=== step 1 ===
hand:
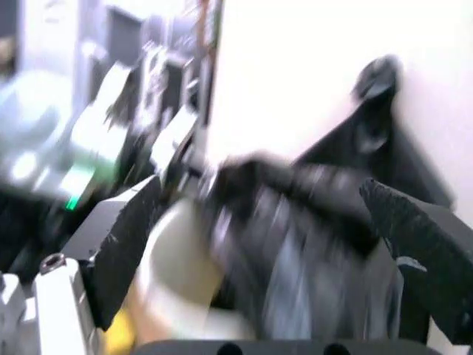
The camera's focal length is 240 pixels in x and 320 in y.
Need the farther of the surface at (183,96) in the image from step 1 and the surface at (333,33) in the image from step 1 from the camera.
The surface at (183,96) in the image from step 1
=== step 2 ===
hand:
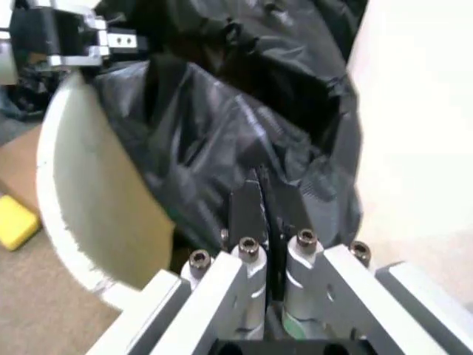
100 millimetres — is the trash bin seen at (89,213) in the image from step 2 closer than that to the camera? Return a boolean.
False
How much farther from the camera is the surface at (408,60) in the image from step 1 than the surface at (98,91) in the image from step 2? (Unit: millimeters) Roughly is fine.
179 millimetres
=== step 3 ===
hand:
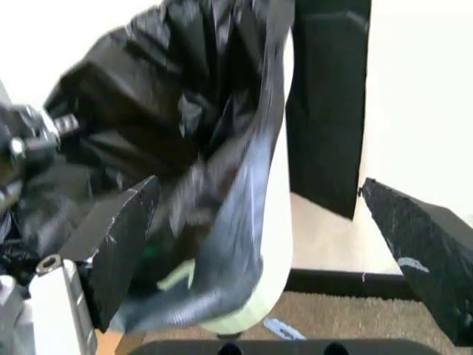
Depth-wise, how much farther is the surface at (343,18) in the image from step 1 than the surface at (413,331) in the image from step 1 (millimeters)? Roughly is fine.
~177 millimetres
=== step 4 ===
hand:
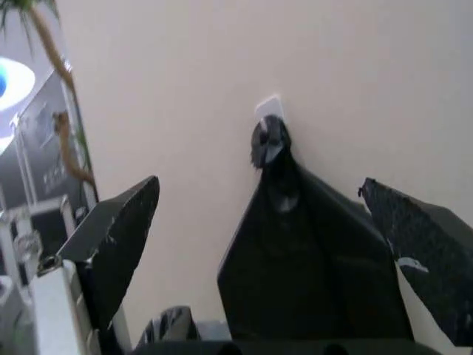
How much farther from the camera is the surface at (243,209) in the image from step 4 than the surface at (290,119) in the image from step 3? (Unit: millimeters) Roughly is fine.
86 millimetres
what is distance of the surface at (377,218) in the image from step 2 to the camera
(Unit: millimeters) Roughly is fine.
~462 millimetres
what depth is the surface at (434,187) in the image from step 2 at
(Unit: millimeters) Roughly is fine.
~395 millimetres
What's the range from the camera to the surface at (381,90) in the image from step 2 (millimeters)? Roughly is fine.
~376 millimetres
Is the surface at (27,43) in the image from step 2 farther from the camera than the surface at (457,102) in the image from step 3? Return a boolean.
False
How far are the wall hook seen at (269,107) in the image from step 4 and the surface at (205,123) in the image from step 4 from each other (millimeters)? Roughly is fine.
~146 millimetres
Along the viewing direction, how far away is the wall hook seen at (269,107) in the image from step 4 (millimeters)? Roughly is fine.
~414 millimetres
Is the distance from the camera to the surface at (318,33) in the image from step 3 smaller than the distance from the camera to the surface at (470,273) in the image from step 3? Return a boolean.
False
